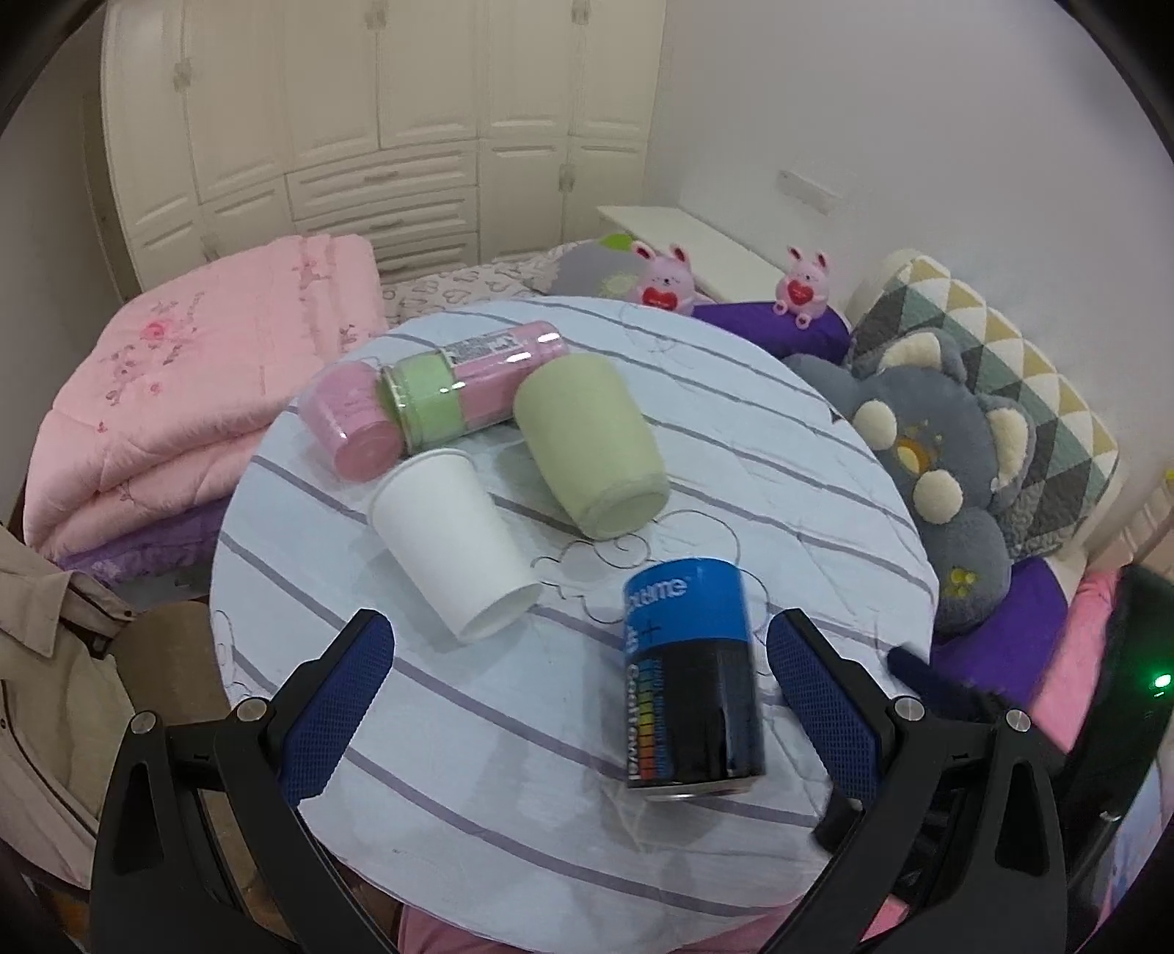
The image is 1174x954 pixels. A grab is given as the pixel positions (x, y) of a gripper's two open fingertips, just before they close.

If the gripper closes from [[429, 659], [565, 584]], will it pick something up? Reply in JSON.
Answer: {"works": false, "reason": "off_balance"}

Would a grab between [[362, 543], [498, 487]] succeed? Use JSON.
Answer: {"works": true}

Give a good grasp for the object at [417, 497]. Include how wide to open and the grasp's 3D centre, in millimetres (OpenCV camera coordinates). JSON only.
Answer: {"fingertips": [[390, 589], [521, 519]], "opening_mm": 82, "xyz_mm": [-63, 37, 233]}

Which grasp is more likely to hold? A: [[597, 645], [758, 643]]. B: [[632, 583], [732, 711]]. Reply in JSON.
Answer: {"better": "A", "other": "finger_hits_object"}

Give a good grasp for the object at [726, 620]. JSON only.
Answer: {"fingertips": [[594, 684], [768, 696]]}

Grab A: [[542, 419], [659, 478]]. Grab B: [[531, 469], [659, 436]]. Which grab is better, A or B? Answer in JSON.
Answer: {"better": "B", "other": "too_narrow"}

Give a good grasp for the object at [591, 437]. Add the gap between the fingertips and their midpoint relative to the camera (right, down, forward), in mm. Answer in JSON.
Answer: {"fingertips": [[532, 465], [656, 432]], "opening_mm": 87, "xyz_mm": [13, -23, 284]}

